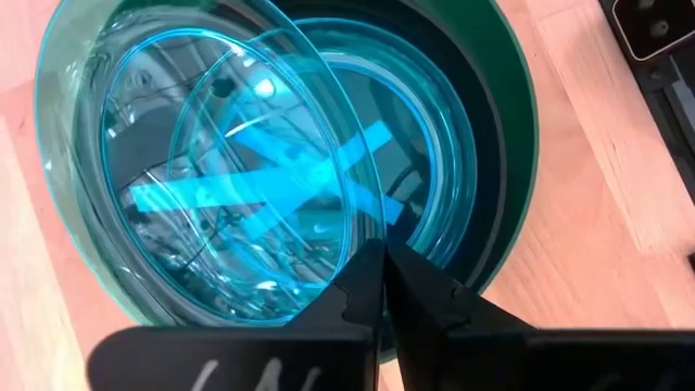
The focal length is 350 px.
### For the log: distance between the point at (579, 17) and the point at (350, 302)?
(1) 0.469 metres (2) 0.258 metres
(2) 0.258 metres

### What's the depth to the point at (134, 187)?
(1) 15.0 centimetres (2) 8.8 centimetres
(1) 15.0 centimetres

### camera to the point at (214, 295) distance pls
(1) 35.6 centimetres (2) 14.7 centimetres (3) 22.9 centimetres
(2) 14.7 centimetres

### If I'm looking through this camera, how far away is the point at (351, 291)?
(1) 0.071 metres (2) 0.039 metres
(1) 0.071 metres

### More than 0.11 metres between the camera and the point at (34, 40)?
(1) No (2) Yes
(2) Yes

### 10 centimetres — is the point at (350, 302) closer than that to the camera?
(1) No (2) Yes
(2) Yes

